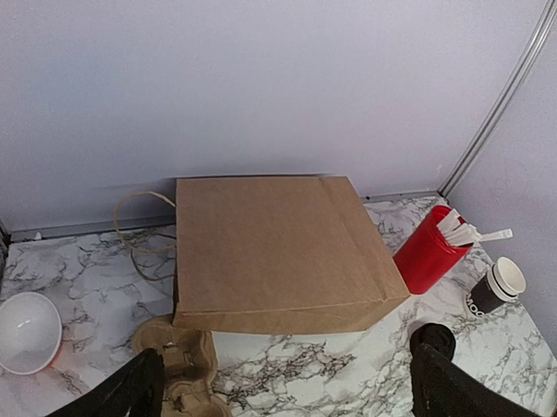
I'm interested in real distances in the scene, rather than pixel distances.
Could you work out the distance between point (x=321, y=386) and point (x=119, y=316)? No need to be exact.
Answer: 31 centimeters.
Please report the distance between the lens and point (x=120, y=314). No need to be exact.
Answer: 37 centimeters.
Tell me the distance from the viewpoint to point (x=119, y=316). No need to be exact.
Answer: 37 centimeters.
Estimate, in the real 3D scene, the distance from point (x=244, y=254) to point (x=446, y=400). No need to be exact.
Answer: 29 centimeters.
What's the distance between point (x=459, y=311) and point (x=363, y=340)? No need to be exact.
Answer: 26 centimeters.
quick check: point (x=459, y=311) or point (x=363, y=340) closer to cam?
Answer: Point (x=363, y=340).
